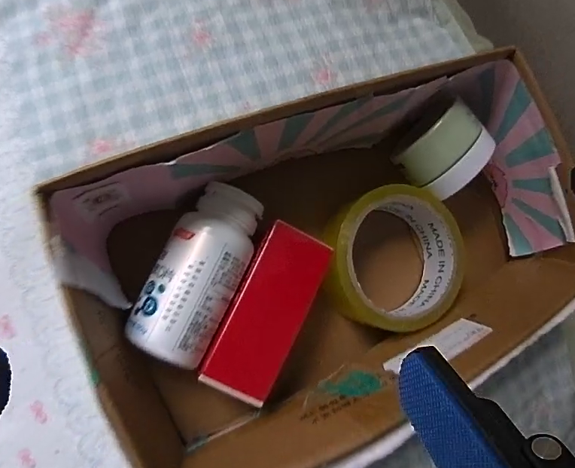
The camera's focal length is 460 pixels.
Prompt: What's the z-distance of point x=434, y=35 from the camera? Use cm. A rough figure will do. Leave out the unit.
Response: 38

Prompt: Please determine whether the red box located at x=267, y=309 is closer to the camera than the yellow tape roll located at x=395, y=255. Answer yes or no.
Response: yes

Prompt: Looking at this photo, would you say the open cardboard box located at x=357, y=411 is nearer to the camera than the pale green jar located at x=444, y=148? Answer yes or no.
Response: yes

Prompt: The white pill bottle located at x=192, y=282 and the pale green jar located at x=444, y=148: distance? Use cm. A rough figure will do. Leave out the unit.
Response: 18

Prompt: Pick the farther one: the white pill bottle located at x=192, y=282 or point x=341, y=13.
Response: point x=341, y=13

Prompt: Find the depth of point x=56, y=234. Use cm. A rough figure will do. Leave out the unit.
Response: 19

